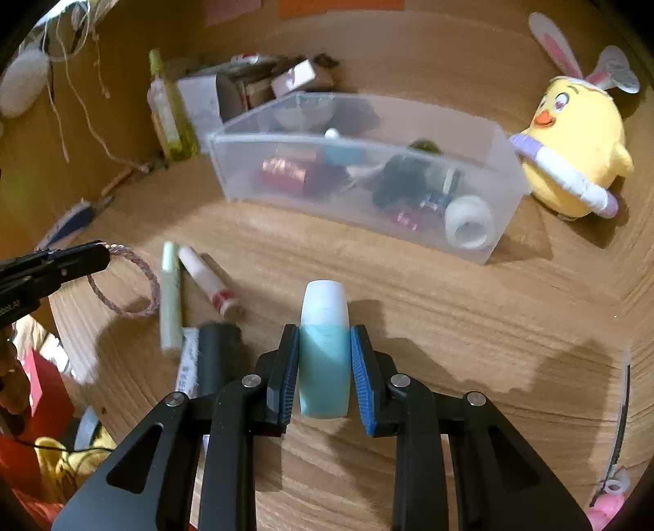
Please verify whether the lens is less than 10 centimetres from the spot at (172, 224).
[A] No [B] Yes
[A] No
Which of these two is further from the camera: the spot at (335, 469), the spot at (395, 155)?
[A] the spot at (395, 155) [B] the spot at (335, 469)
[A] the spot at (395, 155)
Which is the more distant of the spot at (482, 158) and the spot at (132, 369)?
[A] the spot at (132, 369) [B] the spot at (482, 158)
[B] the spot at (482, 158)
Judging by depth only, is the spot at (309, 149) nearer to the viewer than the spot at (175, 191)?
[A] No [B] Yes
[B] Yes
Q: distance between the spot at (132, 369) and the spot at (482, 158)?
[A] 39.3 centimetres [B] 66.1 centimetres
[A] 39.3 centimetres
